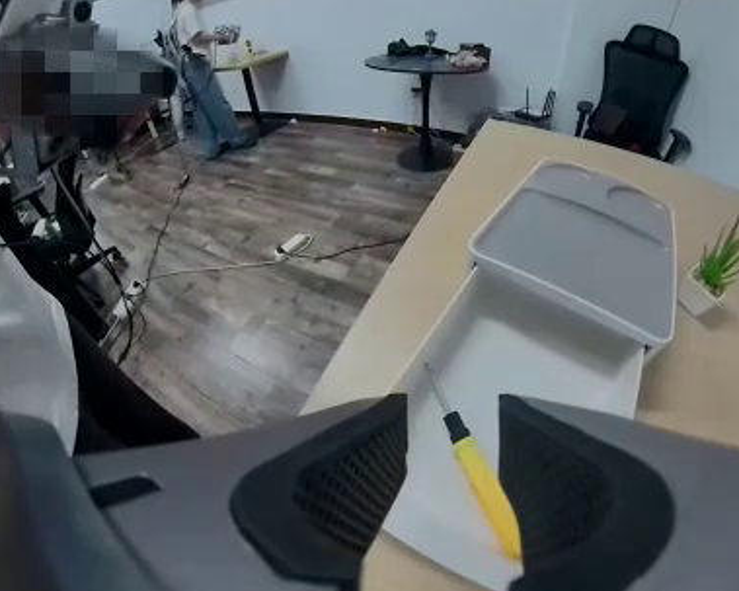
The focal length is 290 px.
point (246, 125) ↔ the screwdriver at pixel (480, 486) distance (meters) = 3.64
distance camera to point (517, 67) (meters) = 1.46
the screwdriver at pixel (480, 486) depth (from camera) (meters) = 0.18
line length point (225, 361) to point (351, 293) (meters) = 0.60
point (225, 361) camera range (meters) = 1.22
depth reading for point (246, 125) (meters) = 2.90
